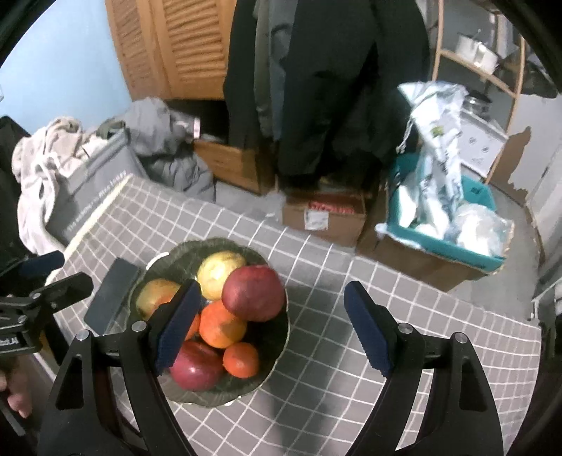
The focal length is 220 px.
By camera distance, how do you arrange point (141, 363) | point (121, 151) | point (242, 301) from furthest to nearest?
point (121, 151) > point (242, 301) > point (141, 363)

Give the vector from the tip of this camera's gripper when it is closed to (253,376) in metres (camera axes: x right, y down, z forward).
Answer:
(-0.022, 0.138, 0.079)

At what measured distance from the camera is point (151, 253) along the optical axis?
371 mm

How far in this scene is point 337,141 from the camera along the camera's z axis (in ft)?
1.718

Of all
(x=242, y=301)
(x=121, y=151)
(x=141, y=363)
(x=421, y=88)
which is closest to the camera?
(x=141, y=363)

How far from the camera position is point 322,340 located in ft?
0.802

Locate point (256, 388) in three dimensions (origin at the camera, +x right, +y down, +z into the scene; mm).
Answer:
(-16, 174, 186)

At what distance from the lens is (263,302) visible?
21.7 cm

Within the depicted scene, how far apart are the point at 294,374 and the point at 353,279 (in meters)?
0.155

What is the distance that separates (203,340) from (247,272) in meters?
0.118

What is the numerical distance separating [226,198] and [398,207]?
0.718 metres

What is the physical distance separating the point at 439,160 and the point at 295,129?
0.312m

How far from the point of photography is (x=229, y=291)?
226 millimetres

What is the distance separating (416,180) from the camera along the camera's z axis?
403 millimetres

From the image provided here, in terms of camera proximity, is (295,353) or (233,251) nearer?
(295,353)

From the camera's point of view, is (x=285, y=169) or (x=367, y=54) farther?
(x=285, y=169)

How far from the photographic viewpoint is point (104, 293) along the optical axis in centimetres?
31.0

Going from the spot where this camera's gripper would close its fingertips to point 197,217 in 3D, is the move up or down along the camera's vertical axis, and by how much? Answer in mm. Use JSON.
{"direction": "up", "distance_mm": 54}

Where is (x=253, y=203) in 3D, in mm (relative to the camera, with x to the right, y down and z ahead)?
(-77, -97, 902)

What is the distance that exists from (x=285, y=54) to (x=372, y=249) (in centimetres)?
49.8

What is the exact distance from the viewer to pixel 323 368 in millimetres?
225

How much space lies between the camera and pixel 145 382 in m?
0.043

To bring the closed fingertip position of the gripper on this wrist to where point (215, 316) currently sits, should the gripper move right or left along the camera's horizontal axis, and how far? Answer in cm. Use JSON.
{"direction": "left", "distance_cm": 7.0}

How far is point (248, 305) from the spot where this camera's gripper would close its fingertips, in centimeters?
10.1

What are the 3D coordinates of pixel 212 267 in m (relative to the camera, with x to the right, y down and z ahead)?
(-0.078, 0.053, 0.277)

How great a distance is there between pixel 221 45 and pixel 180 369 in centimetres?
73.0

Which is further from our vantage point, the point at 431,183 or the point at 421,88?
the point at 431,183
